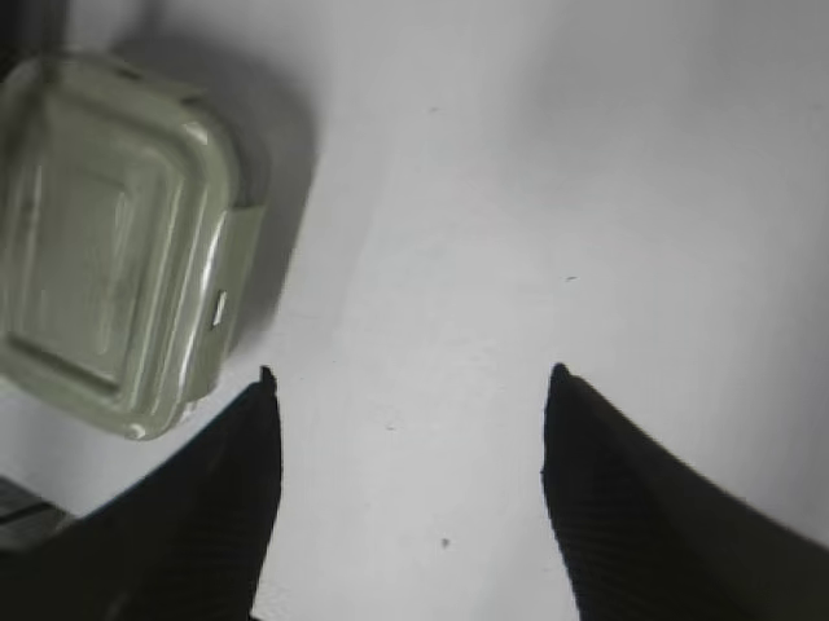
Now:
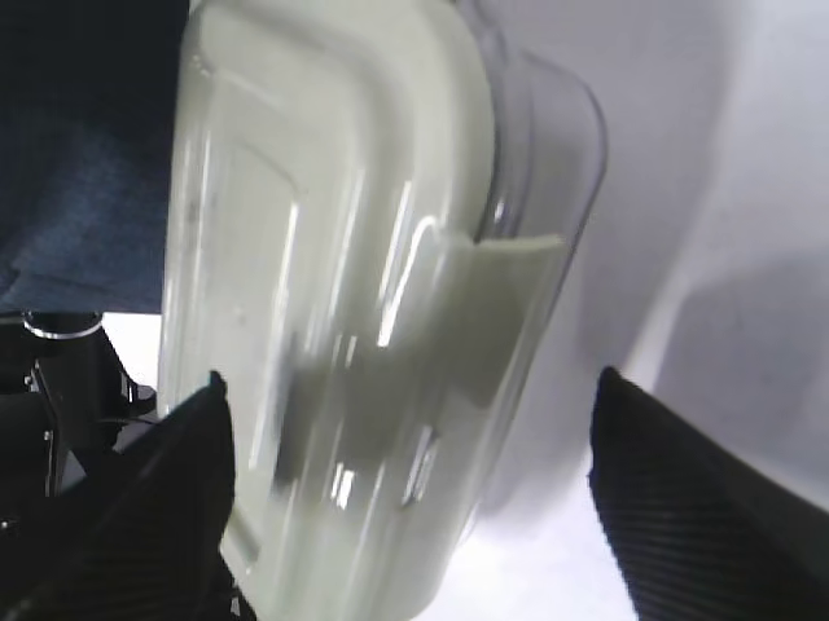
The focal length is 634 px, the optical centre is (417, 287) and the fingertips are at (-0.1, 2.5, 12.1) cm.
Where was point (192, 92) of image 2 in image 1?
[29, 141]
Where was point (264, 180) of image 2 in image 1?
[96, 187]
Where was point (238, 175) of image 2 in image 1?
[69, 186]
